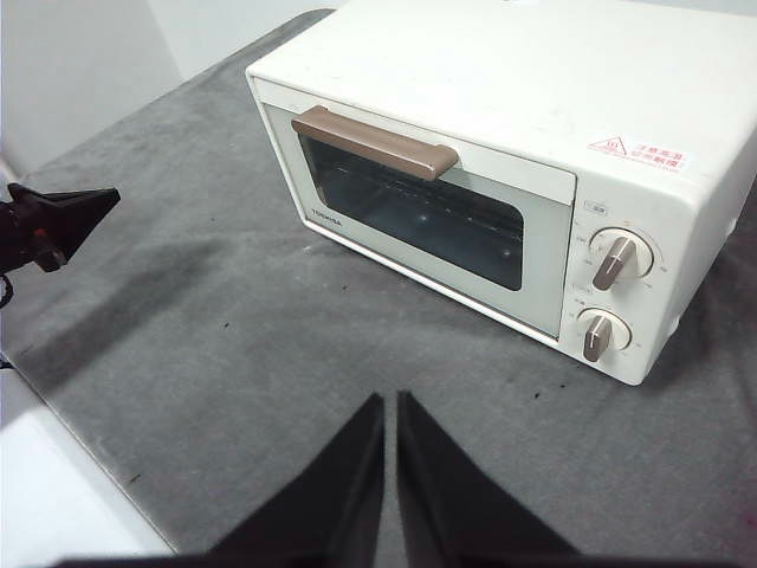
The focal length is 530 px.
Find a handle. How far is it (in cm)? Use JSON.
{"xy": [424, 160], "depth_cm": 34.3}
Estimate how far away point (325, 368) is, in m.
0.478
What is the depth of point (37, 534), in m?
0.416
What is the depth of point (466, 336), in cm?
47.6
